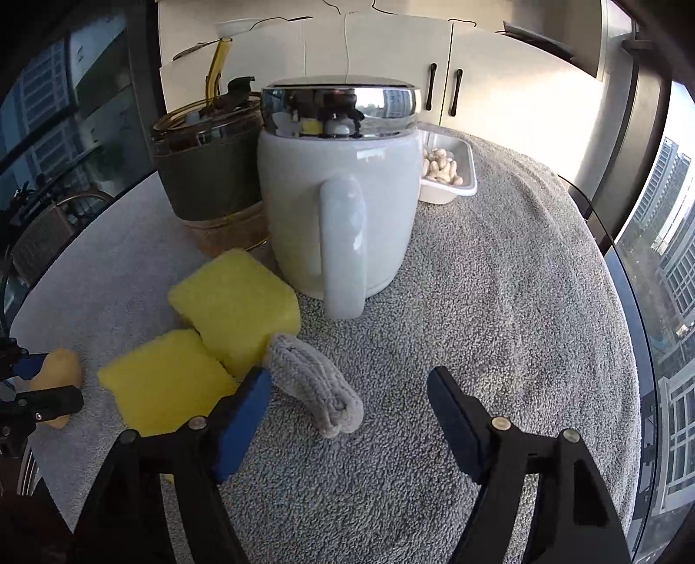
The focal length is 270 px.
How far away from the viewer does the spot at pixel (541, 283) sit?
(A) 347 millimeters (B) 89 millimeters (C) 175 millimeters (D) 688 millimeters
(C)
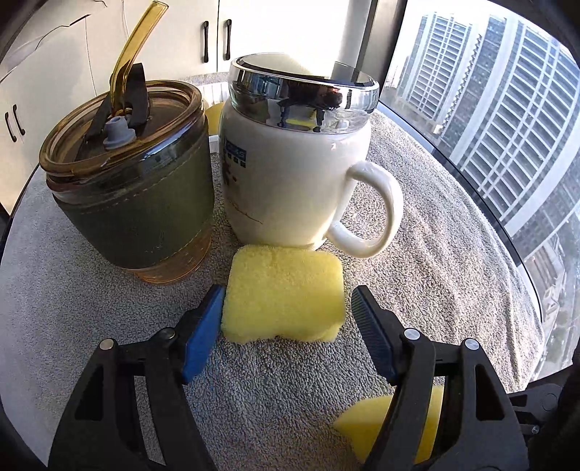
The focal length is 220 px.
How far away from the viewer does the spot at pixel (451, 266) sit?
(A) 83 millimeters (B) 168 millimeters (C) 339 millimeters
(B)
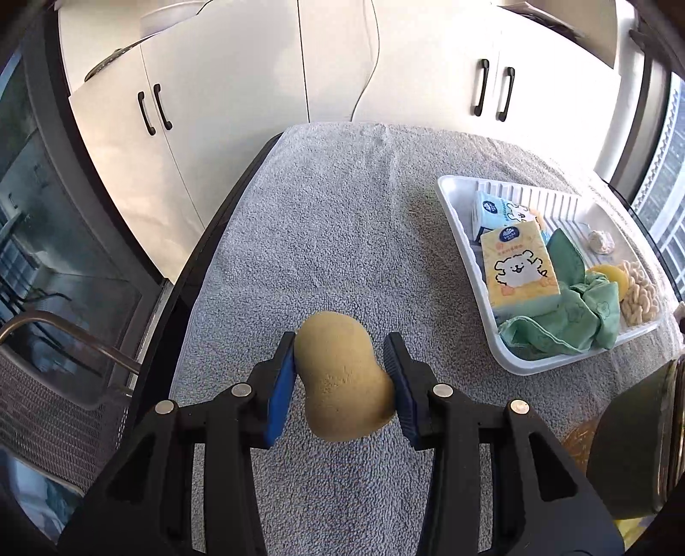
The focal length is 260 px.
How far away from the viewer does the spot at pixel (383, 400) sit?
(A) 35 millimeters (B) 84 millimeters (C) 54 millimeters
(B)
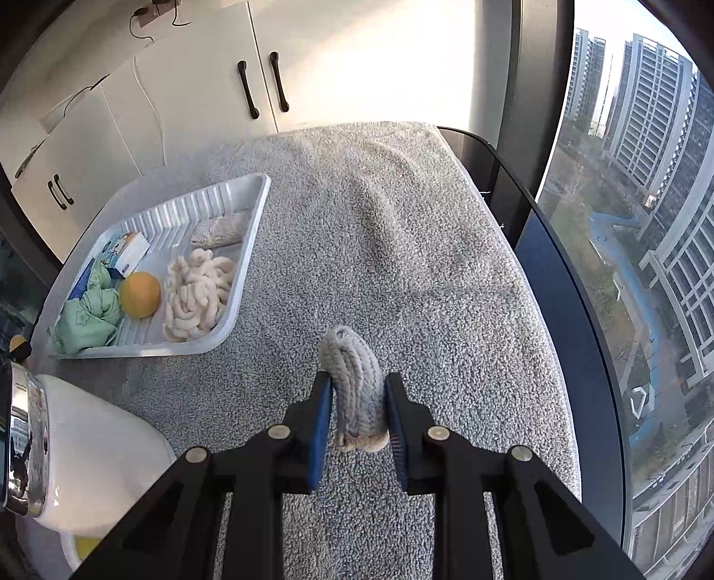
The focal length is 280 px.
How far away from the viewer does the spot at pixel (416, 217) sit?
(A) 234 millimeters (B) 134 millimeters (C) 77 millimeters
(A)
